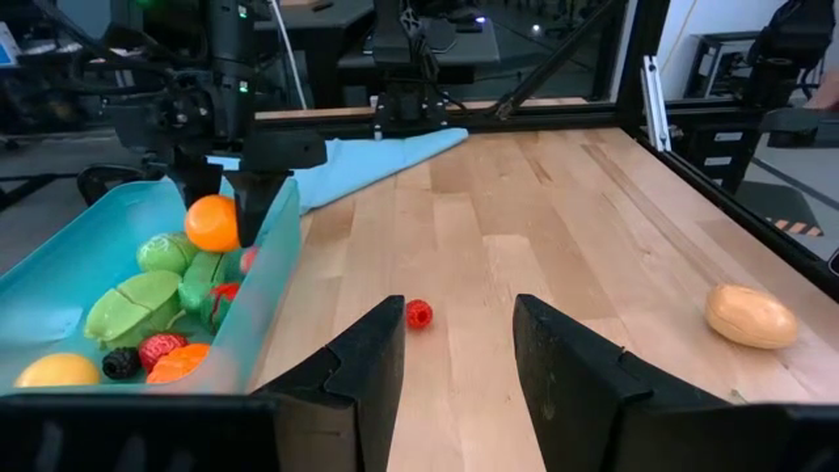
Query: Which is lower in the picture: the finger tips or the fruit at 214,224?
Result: The finger tips.
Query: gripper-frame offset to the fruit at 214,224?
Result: 18.6 centimetres left; 5.3 centimetres down; 23.8 centimetres forward.
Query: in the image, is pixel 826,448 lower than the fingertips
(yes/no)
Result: Yes.
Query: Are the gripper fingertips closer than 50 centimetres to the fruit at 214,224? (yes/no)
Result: Yes.
